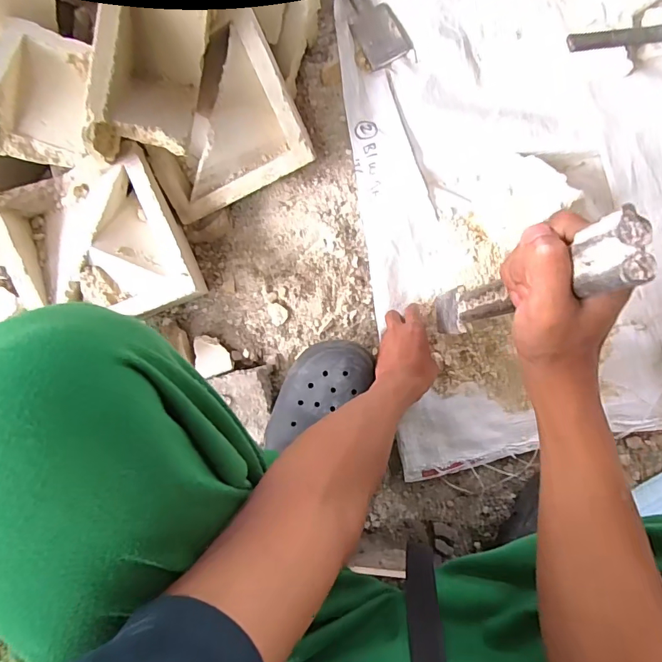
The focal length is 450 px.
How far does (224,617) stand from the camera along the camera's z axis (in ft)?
0.641

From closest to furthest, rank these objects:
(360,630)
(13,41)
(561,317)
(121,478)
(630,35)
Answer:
(121,478), (561,317), (360,630), (13,41), (630,35)

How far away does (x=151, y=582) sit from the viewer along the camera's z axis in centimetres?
20.7

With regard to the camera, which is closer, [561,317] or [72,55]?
[561,317]

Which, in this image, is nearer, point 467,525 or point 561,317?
point 561,317

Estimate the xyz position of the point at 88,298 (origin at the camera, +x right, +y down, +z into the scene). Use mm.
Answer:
(-305, -41, 561)

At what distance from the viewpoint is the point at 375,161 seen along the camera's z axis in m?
0.627

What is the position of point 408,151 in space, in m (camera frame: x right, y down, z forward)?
(0.106, -0.246, 0.626)

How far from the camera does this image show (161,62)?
495 mm

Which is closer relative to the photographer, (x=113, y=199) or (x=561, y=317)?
(x=561, y=317)

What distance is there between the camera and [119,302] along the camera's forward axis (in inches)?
22.47

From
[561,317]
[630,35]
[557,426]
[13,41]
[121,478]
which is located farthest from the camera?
[630,35]

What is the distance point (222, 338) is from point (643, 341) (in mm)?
569

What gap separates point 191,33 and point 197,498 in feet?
1.576

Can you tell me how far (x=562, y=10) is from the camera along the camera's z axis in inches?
24.91

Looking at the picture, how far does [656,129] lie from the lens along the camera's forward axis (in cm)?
60.7

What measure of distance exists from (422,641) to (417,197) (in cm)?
50.8

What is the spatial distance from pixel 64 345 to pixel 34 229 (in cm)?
50.8

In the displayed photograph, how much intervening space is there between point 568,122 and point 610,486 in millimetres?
535

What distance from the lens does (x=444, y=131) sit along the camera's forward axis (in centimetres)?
63.0

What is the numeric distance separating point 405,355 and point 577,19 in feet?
1.731

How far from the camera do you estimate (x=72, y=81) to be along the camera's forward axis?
50.7 centimetres

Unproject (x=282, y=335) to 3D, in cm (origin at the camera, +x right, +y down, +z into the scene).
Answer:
(-6.8, 0.7, 62.6)
